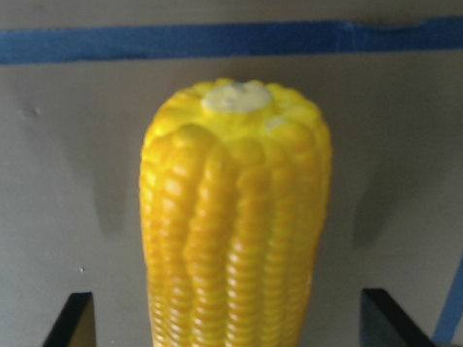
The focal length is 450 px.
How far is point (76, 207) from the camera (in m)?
0.154
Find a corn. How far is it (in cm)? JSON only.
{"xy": [237, 154], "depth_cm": 9.8}
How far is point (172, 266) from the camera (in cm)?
11.1
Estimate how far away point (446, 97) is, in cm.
13.9
